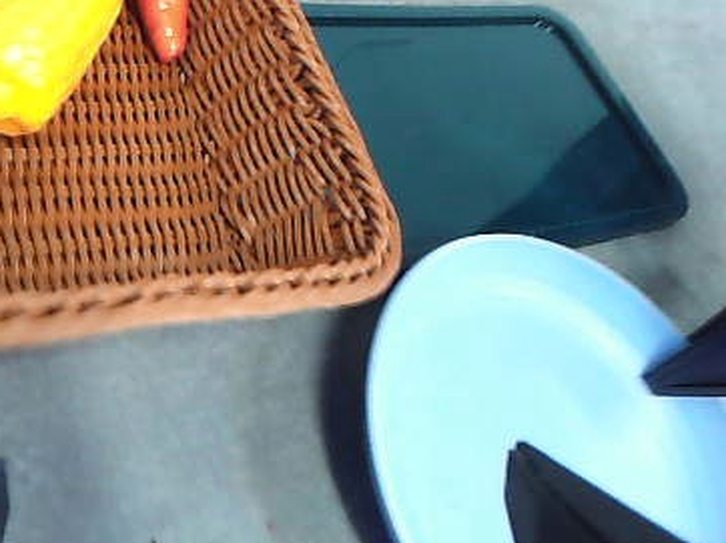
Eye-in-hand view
**Question:** Which side of the corn is its near side to the gripper, left or right, as the camera sees it?
**Answer:** Right.

**Question:** If the gripper is at the image centre, which way, left or right, must it move in the image to get away from the corn?
**Answer:** Right.

